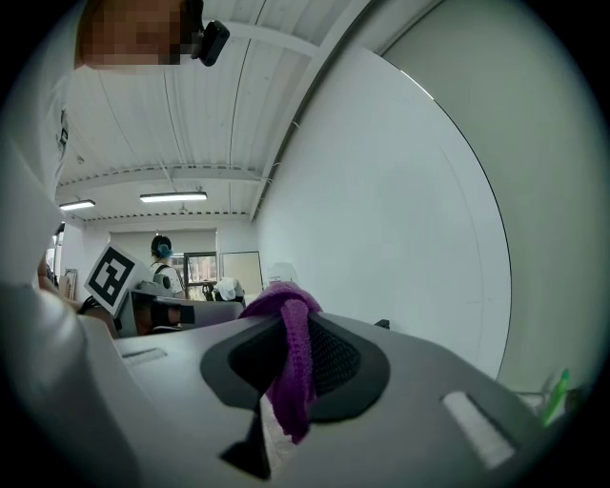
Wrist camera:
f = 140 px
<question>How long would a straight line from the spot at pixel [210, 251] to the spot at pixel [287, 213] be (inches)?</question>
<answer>134</answer>
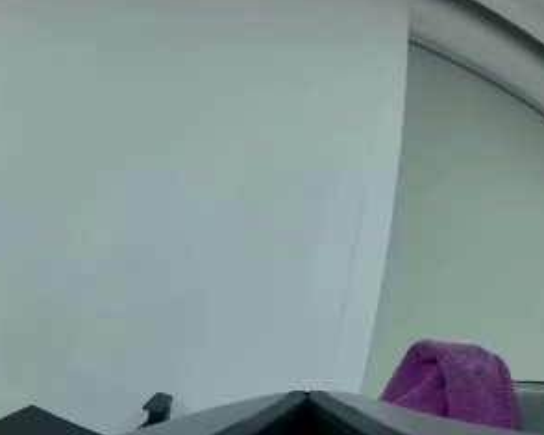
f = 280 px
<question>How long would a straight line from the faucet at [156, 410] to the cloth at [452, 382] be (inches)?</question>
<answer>26</answer>
